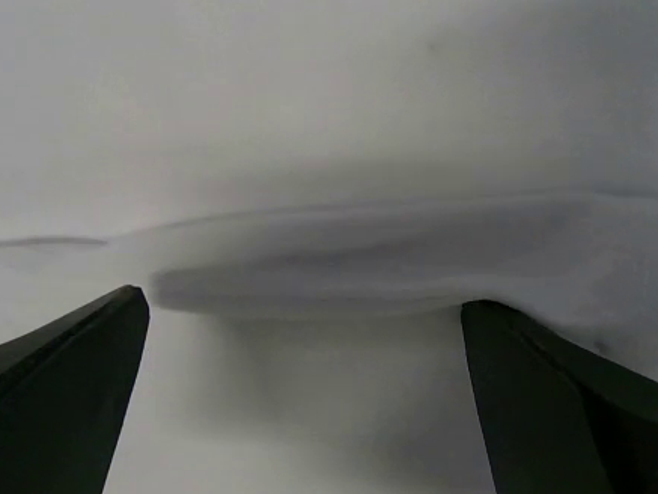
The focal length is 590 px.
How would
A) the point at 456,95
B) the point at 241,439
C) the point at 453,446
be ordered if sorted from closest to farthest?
the point at 456,95
the point at 453,446
the point at 241,439

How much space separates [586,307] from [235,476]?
126mm

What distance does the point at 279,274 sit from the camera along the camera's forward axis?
0.535 feet

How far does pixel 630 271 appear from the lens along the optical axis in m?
0.134

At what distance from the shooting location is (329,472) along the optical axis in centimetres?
18.5

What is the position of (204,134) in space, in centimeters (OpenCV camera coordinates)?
(-3.2, -2.9, 15.3)

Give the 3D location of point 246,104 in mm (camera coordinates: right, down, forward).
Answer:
(-21, -35, 147)

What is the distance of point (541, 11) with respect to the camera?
4.72 inches

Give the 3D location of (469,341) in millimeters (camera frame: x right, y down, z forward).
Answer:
(34, 23, 145)

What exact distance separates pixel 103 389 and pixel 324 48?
8.9cm

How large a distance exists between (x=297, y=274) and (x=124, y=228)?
54 millimetres

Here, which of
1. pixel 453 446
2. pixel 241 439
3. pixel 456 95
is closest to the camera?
pixel 456 95

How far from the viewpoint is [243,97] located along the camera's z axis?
146 millimetres

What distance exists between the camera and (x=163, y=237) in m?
0.169

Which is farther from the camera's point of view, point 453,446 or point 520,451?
point 453,446

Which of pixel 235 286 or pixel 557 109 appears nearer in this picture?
pixel 557 109

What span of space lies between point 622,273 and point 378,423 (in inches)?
3.12

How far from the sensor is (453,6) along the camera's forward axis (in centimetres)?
12.4

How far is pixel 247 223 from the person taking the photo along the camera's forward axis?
6.28 inches

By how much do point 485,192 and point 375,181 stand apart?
0.086ft

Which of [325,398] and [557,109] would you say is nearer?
[557,109]

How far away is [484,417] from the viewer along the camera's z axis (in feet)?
0.432

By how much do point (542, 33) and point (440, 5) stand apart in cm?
2.2
